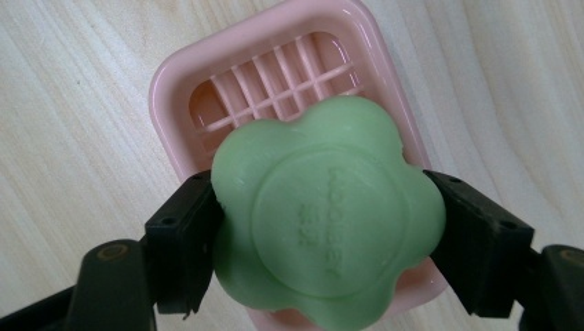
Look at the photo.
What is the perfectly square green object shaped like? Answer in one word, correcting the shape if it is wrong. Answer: Flower
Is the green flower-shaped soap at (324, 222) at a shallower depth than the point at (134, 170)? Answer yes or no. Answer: Yes.
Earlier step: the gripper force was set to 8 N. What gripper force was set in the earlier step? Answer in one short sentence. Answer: The gripper force was set to 8 N.
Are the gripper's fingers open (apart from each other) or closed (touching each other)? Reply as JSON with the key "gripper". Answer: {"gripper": "open"}
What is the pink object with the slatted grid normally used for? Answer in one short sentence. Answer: It is used to hold a bar of soap and let water drain off it.
